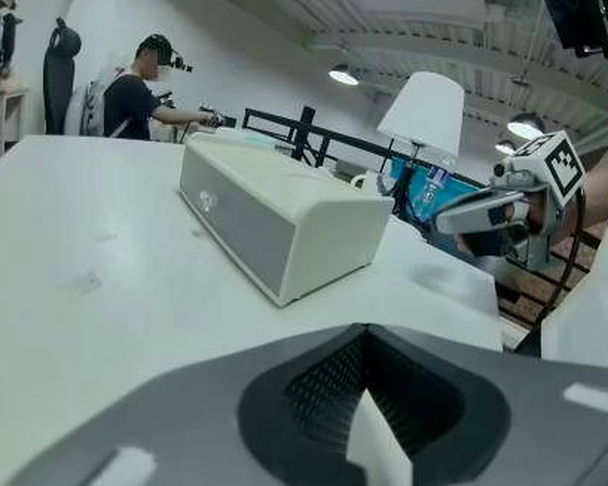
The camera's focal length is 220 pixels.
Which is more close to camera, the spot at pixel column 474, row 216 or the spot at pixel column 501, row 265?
The spot at pixel column 474, row 216.
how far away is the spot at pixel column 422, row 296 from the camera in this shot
23.2 cm.
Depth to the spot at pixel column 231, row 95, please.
297.3 cm.
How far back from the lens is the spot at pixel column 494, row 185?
21.3 cm.
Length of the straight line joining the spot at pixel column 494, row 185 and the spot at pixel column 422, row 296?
17.4 cm.
